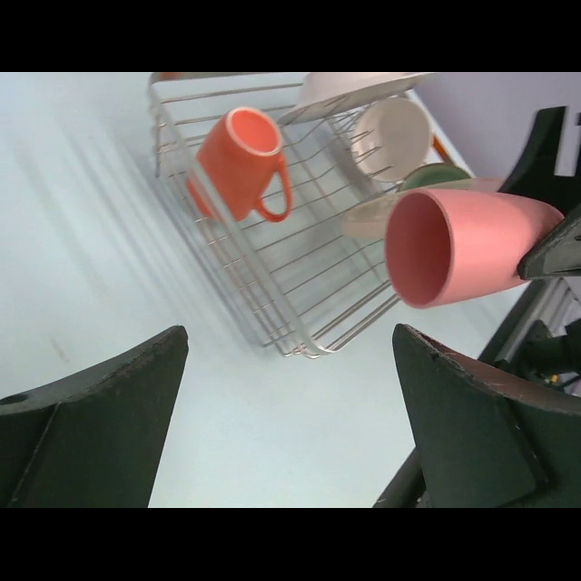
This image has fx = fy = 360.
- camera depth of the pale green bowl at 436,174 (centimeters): 50.6
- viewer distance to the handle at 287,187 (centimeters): 37.1
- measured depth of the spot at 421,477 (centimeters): 43.5
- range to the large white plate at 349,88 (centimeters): 38.6
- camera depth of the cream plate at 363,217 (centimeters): 41.0
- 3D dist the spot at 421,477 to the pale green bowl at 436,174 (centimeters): 40.7
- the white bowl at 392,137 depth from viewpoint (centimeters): 52.4
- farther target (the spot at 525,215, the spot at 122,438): spot at 525,215
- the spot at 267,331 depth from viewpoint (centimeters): 39.7
